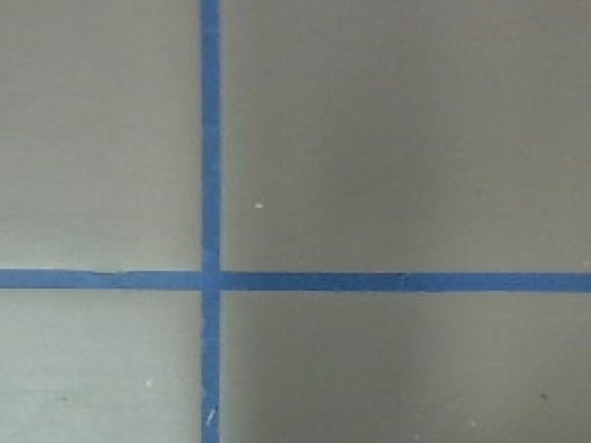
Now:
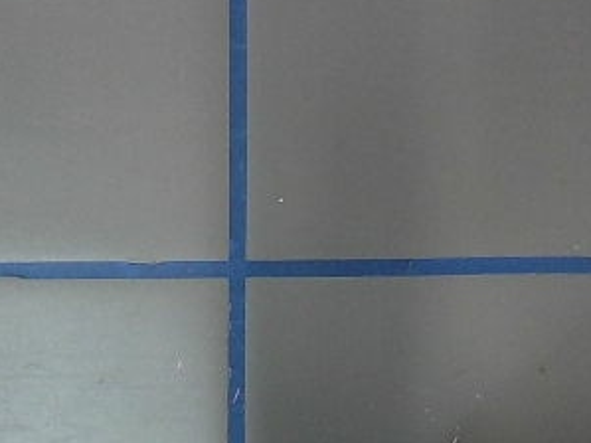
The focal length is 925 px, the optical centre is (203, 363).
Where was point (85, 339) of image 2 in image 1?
[47, 353]
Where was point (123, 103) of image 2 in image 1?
[87, 96]
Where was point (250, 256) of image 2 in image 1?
[225, 266]
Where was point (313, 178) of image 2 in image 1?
[298, 183]
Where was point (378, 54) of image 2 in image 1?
[374, 44]
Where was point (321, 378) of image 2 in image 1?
[302, 400]
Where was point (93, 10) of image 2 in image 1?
out of view
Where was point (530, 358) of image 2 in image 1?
[532, 383]
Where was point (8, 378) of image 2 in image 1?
out of view
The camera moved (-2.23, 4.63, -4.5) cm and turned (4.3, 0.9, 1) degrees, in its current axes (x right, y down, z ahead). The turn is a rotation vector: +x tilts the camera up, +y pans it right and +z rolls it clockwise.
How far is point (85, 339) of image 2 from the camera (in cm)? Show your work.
In image 1: (47, 353)
Lens distortion: small
Without the rotation = (47, 353) rotated by (-4.3, -0.9, -1) degrees = (32, 425)
Shift in y = 425 - 339 = 86 px
Pixels from centre = 425 - 363 = 62 px
Depth = (focal length * move down - pixels from centre * move ahead) / shift = (925 * 4.63 - 62 * (-4.5)) / 86 = (4282.75 - (-279)) / 86 = 4561.75 / 86 = 53.0 cm
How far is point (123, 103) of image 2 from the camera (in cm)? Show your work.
In image 1: (87, 96)
Lens distortion: small
Without the rotation = (87, 96) rotated by (-4.3, -0.9, -1) degrees = (71, 171)
Shift in y = 171 - 103 = 68 px
Pixels from centre = 171 - 363 = -192 px
Depth = (focal length * move down - pixels from centre * move ahead) / shift = (925 * 4.63 - (-192) * (-4.5)) / 68 = (4282.75 - 864) / 68 = 3418.75 / 68 = 50.3 cm
